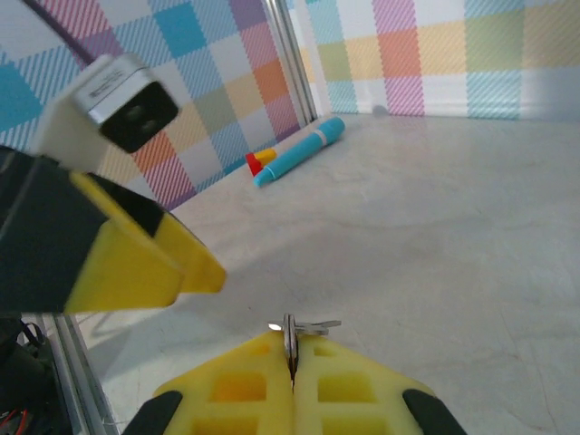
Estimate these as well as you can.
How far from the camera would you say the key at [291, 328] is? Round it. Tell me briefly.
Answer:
It's about 9 cm away.
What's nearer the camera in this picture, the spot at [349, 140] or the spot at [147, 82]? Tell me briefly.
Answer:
It looks like the spot at [147, 82] is nearer.
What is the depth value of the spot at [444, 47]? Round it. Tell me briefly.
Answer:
About 62 cm.
